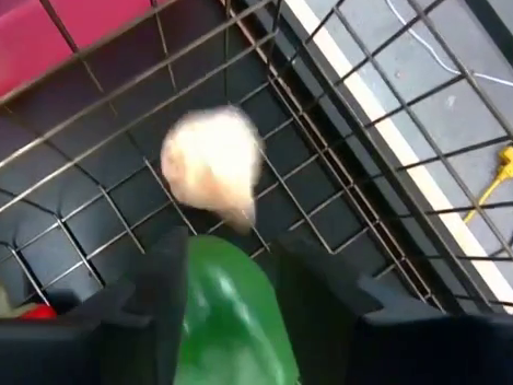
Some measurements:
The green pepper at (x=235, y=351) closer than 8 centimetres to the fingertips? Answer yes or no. yes
